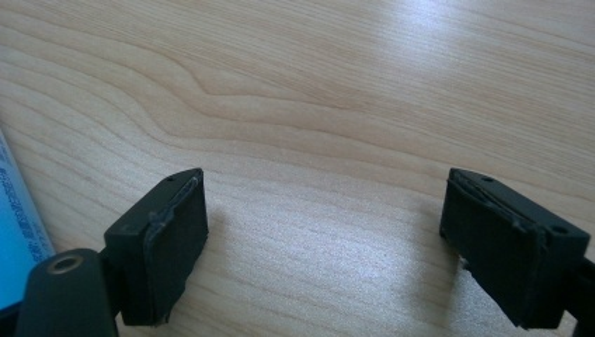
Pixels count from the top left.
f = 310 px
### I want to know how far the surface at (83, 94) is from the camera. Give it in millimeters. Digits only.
135

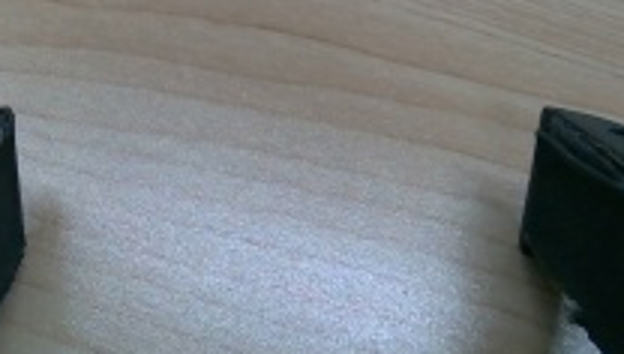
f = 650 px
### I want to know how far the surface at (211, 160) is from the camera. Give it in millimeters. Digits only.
111

